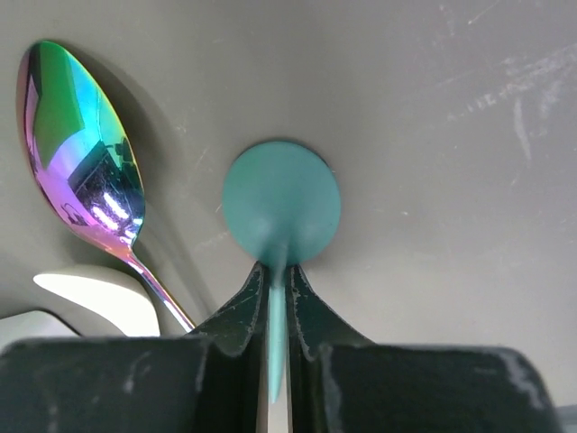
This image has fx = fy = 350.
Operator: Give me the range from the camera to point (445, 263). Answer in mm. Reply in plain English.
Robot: Approximately 134 mm.
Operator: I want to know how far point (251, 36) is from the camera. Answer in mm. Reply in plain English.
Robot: 93 mm.
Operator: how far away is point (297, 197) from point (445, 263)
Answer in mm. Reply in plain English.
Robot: Estimated: 64 mm.
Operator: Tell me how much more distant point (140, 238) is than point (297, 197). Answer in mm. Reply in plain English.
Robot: Around 32 mm, I think.
